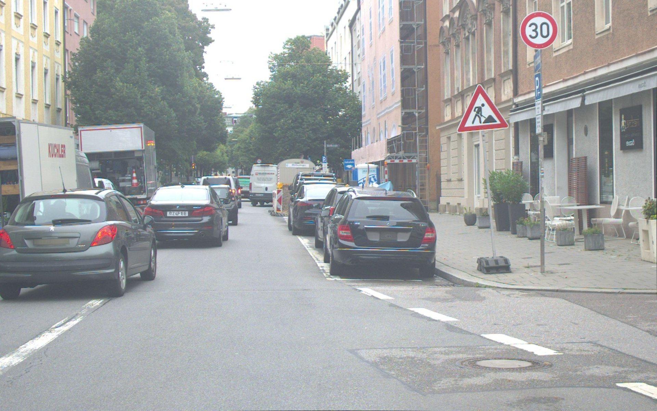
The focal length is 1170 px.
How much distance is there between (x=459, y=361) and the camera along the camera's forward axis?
10.0m

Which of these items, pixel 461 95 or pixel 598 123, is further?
pixel 461 95

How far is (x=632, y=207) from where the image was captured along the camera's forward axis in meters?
26.0

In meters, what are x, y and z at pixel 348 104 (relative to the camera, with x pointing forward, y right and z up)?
(79.93, 1.49, 6.53)

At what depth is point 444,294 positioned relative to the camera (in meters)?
16.3

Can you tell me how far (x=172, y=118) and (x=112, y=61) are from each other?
15.6 feet

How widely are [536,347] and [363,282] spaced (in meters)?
7.76

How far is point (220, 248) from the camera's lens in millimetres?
26535

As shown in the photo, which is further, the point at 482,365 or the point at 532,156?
the point at 532,156

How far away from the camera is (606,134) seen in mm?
27864

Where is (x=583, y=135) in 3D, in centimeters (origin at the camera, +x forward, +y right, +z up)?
(3147, 690, 175)

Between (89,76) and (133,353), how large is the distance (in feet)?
180

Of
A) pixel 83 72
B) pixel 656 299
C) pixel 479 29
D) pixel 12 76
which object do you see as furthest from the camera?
pixel 83 72

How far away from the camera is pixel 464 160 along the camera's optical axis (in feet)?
156

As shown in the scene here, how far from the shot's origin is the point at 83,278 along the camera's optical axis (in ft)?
50.4

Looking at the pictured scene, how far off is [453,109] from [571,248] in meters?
27.6

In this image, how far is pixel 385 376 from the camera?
9.25 meters

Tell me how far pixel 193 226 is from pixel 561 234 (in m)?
8.17

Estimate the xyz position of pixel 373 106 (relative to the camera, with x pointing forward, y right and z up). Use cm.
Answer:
(7266, 290, 582)

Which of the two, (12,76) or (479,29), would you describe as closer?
(479,29)

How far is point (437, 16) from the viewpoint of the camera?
5436 centimetres

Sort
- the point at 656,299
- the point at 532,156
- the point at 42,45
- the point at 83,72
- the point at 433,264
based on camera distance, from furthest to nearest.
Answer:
the point at 83,72 → the point at 42,45 → the point at 532,156 → the point at 433,264 → the point at 656,299

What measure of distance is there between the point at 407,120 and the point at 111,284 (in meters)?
40.8
